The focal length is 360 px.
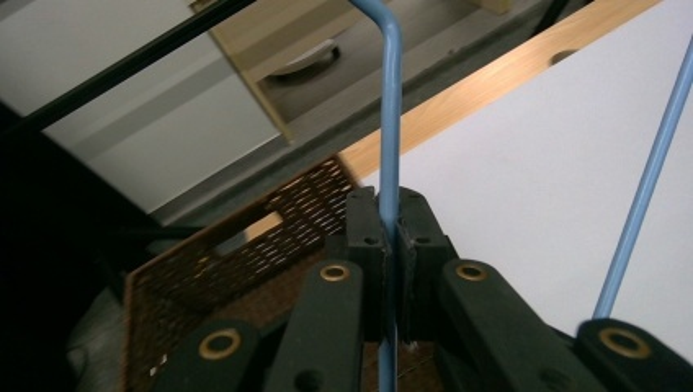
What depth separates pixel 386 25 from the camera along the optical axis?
9.0cm

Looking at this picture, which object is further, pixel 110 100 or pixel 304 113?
pixel 304 113

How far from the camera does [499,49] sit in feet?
4.74

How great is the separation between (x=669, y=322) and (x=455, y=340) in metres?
0.33

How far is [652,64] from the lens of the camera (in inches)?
16.97

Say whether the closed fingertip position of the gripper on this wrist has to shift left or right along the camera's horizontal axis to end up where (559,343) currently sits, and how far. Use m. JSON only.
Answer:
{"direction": "right", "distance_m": 0.023}

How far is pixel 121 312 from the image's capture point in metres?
1.30

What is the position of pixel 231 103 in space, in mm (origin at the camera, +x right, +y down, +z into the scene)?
(-439, -352, 1345)

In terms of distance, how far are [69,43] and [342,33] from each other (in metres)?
1.29

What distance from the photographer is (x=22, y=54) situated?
997mm

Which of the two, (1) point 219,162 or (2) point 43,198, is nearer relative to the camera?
(2) point 43,198

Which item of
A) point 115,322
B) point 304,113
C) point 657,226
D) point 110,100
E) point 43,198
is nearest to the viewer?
point 657,226

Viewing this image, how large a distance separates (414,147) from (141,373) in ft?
1.31

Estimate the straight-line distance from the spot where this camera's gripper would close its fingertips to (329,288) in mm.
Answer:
48

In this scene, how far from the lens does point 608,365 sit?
0.172ft

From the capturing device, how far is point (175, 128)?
51.67 inches

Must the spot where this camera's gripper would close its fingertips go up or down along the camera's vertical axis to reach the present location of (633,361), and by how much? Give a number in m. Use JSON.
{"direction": "down", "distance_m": 0.017}

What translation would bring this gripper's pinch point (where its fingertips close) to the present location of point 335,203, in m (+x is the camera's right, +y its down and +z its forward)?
(-0.022, 0.001, 0.293)

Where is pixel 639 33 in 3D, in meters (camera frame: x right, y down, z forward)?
(0.389, -0.217, 0.468)

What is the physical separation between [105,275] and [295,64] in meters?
1.22

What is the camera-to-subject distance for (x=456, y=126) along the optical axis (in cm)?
48.9

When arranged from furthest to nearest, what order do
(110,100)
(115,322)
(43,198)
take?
(115,322) → (110,100) → (43,198)

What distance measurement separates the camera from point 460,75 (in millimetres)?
1437

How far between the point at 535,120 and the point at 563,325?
0.26 m

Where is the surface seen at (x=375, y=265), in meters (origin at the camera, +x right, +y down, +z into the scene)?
(0.006, 0.016, 0.080)

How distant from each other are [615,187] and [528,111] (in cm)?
14.5
